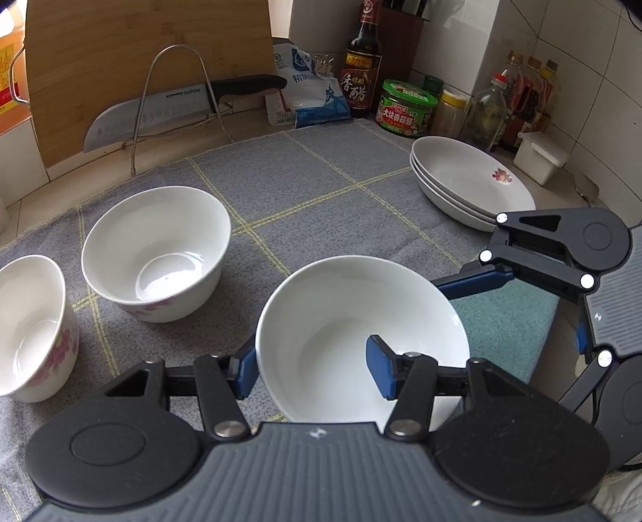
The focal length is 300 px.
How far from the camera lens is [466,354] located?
0.446 ft

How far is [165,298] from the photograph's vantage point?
0.147 metres

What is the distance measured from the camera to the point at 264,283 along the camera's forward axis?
0.758 ft

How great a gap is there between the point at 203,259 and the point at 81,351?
4.87 inches

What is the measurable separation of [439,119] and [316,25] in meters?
0.294

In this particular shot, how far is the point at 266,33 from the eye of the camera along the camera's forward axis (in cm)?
34.5

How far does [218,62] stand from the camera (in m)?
0.320

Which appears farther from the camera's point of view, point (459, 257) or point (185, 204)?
point (459, 257)

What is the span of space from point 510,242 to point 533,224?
18 millimetres

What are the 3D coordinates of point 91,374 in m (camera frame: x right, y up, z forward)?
(-0.158, -0.074, 0.155)

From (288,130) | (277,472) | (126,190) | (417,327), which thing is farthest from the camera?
(288,130)

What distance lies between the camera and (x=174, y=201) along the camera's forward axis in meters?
0.213

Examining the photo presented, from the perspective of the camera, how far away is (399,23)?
39.3 cm

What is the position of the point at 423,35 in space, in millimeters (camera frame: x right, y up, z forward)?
(220, 484, 448)

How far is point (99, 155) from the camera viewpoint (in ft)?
1.093

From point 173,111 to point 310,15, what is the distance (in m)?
0.323

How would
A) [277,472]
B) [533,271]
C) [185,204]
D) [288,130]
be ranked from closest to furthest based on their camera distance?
[277,472], [533,271], [185,204], [288,130]

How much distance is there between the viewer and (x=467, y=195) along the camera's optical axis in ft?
1.190

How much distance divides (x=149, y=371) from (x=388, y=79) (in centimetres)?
56.9

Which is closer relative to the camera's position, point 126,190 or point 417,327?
point 417,327

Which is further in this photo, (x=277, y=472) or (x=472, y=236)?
(x=472, y=236)

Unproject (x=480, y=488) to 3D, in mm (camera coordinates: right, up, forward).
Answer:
(28, -37, 35)

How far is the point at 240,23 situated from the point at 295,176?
0.260 m
